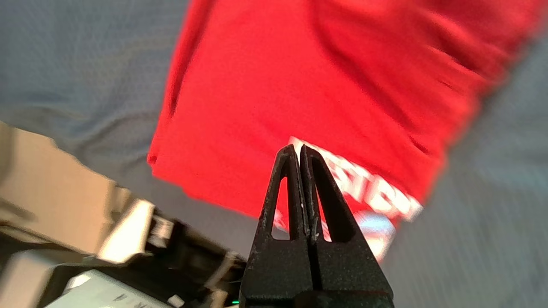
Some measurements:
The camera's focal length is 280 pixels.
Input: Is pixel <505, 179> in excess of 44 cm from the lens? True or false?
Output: False.
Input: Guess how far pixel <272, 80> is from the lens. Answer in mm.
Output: 201 mm.
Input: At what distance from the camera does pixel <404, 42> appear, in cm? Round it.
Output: 18 cm.
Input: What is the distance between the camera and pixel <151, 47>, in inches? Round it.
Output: 8 in.
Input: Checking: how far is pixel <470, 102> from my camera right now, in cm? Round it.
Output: 19 cm.
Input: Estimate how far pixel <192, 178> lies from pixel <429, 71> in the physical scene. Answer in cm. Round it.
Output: 20 cm.
